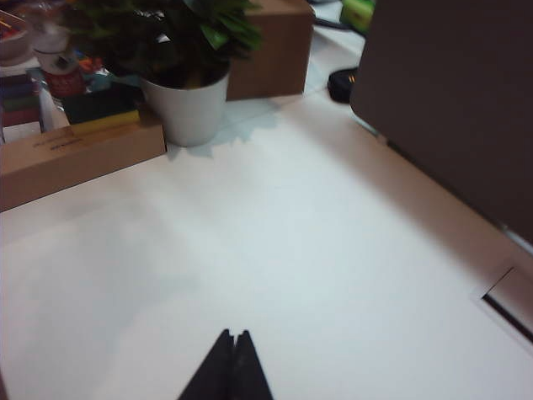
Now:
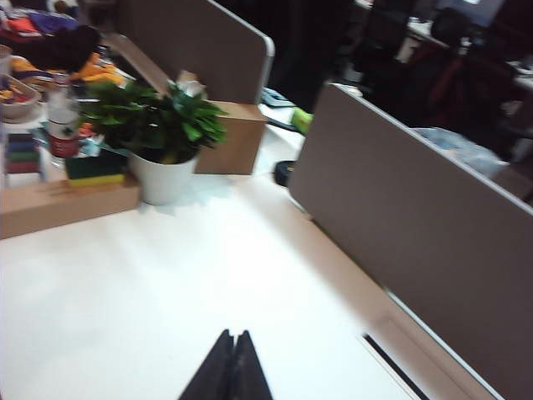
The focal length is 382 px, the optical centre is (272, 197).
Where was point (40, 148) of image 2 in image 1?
[42, 91]
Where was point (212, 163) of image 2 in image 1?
[249, 83]
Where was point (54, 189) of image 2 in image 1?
[55, 140]
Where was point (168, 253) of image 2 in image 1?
[209, 207]
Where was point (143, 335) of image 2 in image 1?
[188, 320]
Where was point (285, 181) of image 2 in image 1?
[346, 96]
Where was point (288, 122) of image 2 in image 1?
[338, 20]
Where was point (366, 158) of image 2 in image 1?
[478, 42]
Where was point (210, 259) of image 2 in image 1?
[262, 210]
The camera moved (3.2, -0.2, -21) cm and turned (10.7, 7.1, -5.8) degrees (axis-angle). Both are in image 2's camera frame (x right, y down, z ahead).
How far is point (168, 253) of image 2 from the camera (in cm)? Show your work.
Same point in image 1: (209, 207)
Lens distortion: small
Without the rotation = (209, 207) rotated by (-10.7, -7.1, 5.8) degrees = (153, 272)
Disparity in y = 272 - 253 = 19 px
Pixels from centre = 272 - 197 = 75 px
Depth = (focal length * move down - pixels from centre * move ahead) / disparity = (382 * (-0.2) - 75 * (-21)) / 19 = (-76.4 - (-1575)) / 19 = 1498.6 / 19 = 78.9 cm
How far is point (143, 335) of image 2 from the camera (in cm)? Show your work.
Same point in image 1: (188, 320)
Lens distortion: small
Without the rotation = (188, 320) rotated by (-10.7, -7.1, 5.8) degrees = (110, 399)
Disparity in y = 399 - 335 = 64 px
Pixels from centre = 399 - 197 = 202 px
Depth = (focal length * move down - pixels from centre * move ahead) / disparity = (382 * (-0.2) - 202 * (-21)) / 64 = (-76.4 - (-4242)) / 64 = 4165.6 / 64 = 65.1 cm
